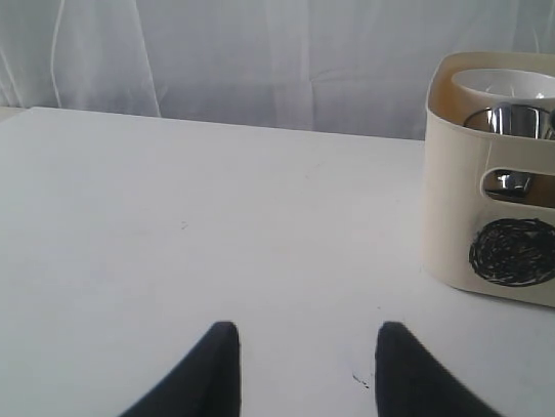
Query: What's the z-distance of the circle bin near (528,257) from the camera? Roughly is fine.
Result: 41 cm
Query: For the circle bin near (528,257), what's the left/right correction for the gripper? Roughly is fine.
Result: right: 18 cm
